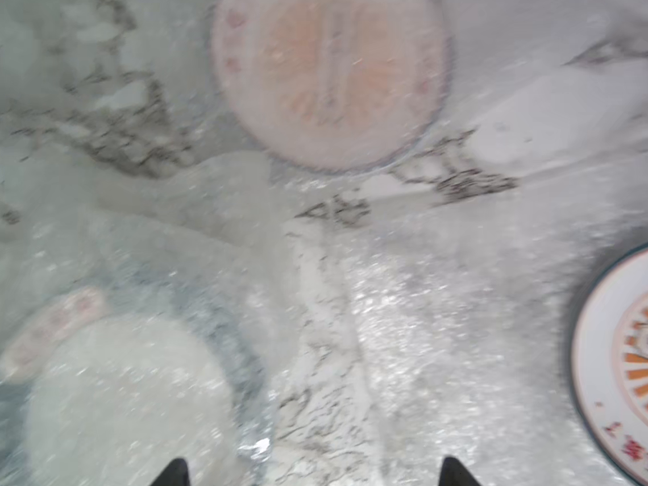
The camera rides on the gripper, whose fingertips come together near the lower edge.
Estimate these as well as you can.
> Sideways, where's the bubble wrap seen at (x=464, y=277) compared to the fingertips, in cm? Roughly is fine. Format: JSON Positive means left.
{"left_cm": -12}
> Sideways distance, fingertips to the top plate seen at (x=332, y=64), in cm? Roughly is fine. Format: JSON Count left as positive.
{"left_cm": -2}
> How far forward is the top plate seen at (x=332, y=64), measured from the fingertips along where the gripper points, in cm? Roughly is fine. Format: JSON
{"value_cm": 25}
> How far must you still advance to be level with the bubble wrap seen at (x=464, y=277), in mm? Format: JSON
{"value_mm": 178}
